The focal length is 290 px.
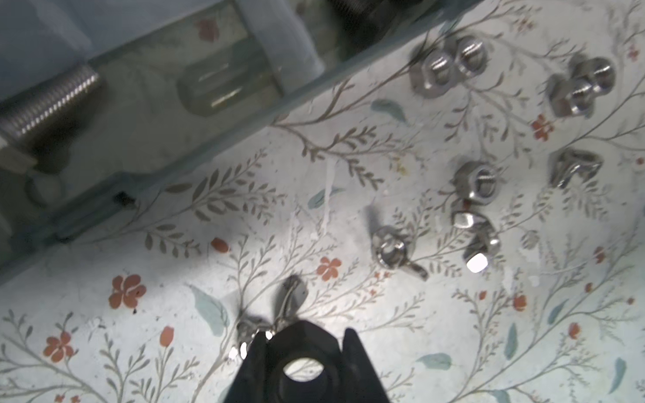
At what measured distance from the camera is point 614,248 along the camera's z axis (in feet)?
0.80

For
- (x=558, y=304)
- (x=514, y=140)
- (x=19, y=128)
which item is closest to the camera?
(x=19, y=128)

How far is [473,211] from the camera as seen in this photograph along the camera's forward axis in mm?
202

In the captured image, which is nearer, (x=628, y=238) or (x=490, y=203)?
(x=490, y=203)

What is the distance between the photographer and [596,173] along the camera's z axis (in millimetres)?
227

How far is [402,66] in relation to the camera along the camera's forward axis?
0.18 metres

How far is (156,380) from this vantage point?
5.87 inches

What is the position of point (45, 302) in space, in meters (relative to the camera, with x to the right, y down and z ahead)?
(-0.129, 0.044, 0.132)

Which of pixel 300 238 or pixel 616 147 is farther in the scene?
pixel 616 147

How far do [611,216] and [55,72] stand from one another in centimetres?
36.8

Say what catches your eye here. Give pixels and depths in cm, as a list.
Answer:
- black hex nut (304, 398): 9.1 cm

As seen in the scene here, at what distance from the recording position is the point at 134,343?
14.5 centimetres

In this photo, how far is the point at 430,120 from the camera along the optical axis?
189 mm

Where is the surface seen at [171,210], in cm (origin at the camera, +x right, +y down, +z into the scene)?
(-7.7, 0.4, 14.5)

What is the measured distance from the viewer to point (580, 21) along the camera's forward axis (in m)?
0.22

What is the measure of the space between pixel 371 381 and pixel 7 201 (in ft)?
0.54

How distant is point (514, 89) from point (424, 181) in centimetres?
9.4

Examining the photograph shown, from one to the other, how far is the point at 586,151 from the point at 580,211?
0.138 feet
